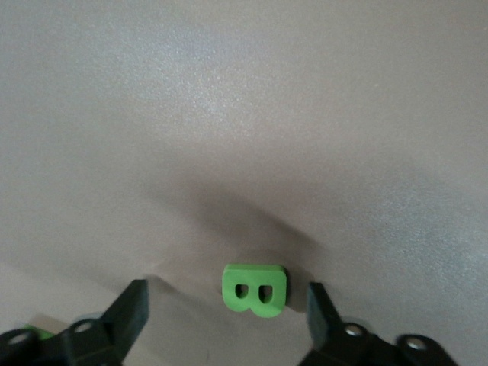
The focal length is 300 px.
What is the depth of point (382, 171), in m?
0.140
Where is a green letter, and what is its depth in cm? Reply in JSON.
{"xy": [255, 290], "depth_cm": 14.5}
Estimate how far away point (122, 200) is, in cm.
14.9
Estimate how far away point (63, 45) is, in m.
0.139
